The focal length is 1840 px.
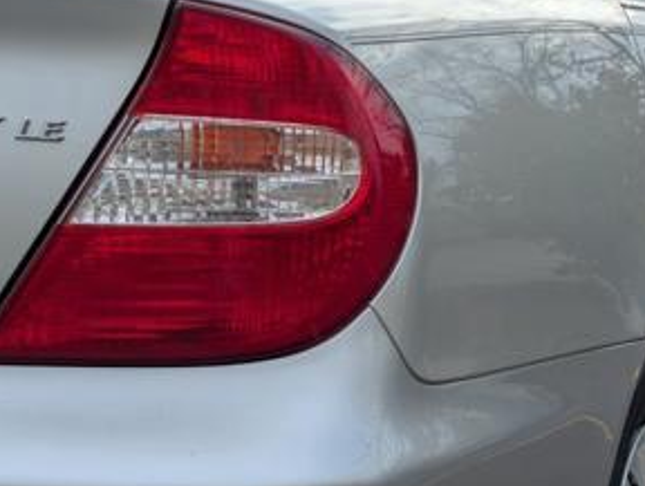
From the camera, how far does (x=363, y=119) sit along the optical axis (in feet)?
6.59

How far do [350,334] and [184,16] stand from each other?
15.1 inches

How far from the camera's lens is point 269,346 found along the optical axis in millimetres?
1947

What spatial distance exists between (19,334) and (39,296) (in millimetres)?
45

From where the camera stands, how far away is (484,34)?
7.49ft

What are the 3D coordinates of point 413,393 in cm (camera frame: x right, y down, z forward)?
(10, 16, 200)

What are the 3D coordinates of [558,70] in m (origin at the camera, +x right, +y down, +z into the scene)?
(0.32, -0.23, 2.45)

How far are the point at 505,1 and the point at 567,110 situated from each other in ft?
0.55

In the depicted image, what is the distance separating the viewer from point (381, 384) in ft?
6.44

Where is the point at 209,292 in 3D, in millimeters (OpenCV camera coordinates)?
(-119, 52, 1957)

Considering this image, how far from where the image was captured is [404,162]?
2.03 meters

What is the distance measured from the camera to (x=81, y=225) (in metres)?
1.96

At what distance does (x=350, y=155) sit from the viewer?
2000 mm

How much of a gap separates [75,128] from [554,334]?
70 centimetres

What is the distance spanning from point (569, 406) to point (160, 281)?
0.64 meters

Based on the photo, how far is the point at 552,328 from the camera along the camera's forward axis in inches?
90.8

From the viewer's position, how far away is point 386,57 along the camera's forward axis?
2064 mm

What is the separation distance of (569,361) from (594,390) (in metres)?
0.09
